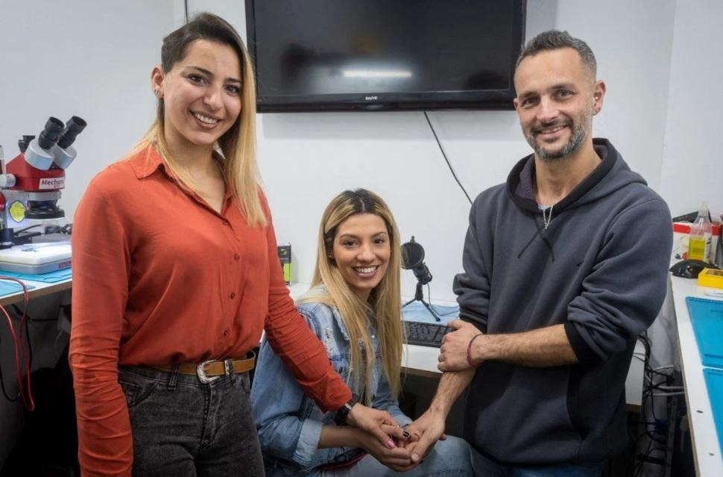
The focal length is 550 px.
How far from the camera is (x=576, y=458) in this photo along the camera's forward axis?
4.36 feet

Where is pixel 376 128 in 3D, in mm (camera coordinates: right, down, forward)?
(69, -526, 2645)

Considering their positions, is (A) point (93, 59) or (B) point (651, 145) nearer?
(B) point (651, 145)

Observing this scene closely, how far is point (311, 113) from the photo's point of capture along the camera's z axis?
2.74 m

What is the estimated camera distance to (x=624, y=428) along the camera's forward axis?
140 centimetres

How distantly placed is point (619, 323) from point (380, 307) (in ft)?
2.36

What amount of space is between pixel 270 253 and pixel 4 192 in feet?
4.48

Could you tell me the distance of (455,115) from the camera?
250 centimetres

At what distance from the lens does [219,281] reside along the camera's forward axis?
1153 mm

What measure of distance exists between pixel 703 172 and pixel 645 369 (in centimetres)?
80

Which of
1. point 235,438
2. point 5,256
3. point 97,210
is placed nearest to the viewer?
point 97,210

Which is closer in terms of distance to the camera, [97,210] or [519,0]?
[97,210]

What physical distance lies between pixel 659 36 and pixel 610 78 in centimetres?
22

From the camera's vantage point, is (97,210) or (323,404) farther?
(323,404)

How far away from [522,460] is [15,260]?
1.78 metres

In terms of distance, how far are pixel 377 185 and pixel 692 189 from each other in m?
1.33

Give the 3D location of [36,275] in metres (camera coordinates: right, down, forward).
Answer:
(-1.14, 0.13, 1.95)

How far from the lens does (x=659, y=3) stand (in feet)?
7.04

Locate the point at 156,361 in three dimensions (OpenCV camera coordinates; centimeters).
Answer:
(-41, 25, 112)

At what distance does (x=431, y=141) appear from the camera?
8.39ft

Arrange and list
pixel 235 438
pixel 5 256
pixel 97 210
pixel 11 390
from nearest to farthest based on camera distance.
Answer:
pixel 97 210 < pixel 235 438 < pixel 5 256 < pixel 11 390

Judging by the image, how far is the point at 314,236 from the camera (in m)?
2.87

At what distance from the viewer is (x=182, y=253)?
43.0 inches
